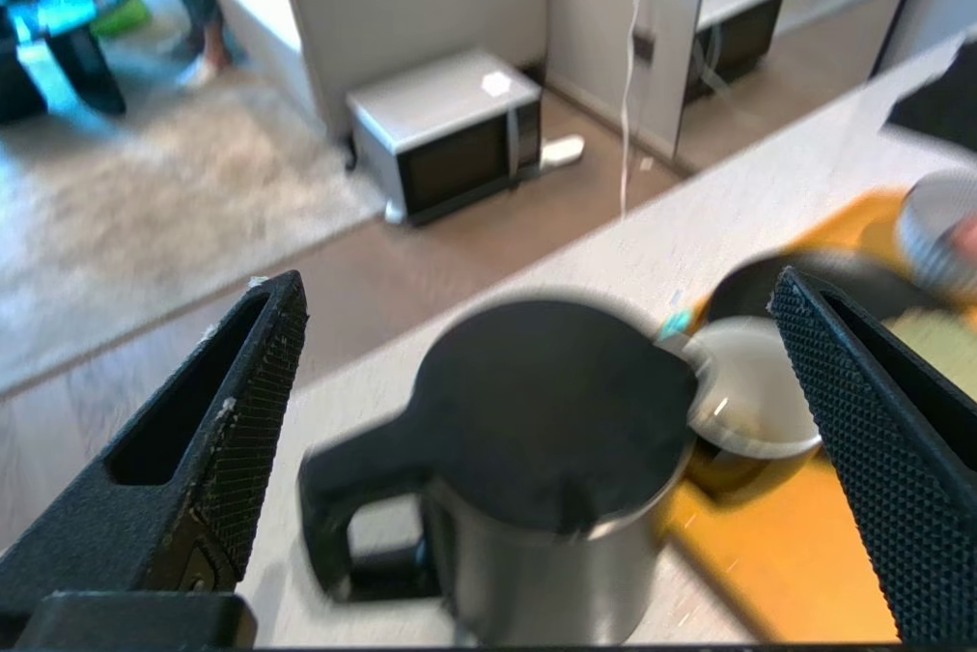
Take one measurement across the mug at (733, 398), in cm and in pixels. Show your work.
Physical span ≈ 10.6 cm
Edges: (710, 325), (764, 492)
Span in pixels = sqrt((764 - 710)^2 + (492 - 325)^2) = 176 px
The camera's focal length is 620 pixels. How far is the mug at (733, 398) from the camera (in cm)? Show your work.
Distance from the camera = focal length * physical span / span in pixels = 620 * 10.6 / 176 = 37.3 cm
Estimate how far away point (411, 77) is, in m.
1.964
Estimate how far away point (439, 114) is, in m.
1.807
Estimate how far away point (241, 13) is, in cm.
216.6
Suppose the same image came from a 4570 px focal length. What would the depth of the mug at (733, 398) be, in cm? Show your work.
Distance from the camera = focal length * physical span / span in pixels = 4570 * 10.6 / 176 = 275.2 cm
